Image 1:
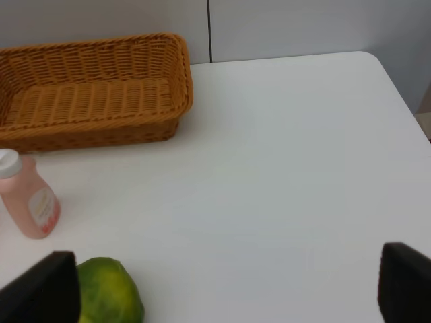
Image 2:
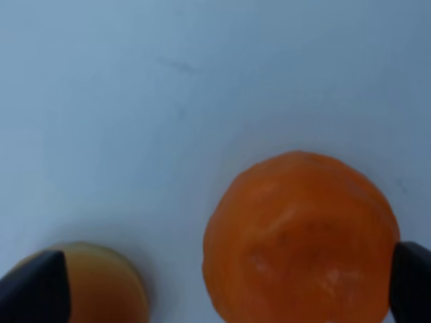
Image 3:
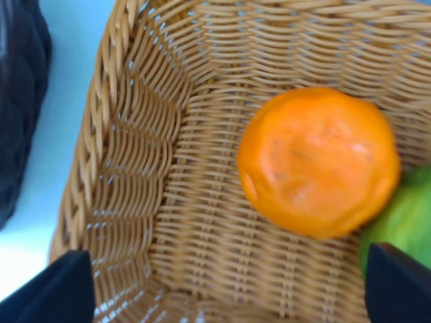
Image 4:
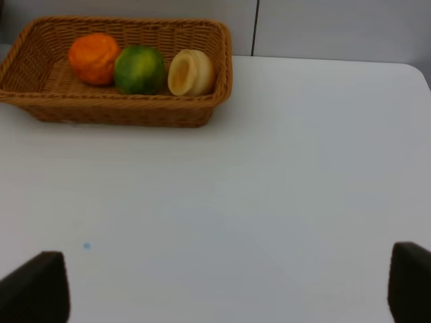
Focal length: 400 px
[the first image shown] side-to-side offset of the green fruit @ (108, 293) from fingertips The off-center distance of the green fruit @ (108, 293) from the gripper centerline is 92 millimeters to the left.
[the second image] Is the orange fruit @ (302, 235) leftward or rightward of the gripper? The lateral correction needed for the orange fruit @ (302, 235) is to the right.
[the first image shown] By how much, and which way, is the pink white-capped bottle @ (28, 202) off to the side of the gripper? The left-right offset of the pink white-capped bottle @ (28, 202) with respect to the end effector is 190 millimeters to the left.
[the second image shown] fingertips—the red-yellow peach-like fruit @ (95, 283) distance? The distance from the fingertips to the red-yellow peach-like fruit @ (95, 283) is 67 millimeters.
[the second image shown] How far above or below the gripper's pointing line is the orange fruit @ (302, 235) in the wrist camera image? From the hand camera's perspective, the orange fruit @ (302, 235) is offset from the gripper centerline by 4 millimeters up.
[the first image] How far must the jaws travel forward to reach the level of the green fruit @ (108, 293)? In the gripper's forward direction, the gap from the tips to the green fruit @ (108, 293) measures 174 millimeters.
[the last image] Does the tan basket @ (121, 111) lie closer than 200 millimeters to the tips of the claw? no
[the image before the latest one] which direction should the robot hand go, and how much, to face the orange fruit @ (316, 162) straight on For a straight-on approach to the orange fruit @ (316, 162), shift the end effector 40 millimeters to the right and 8 millimeters up.
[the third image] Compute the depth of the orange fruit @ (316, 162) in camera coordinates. The orange fruit @ (316, 162) has a depth from the camera of 175 millimeters.
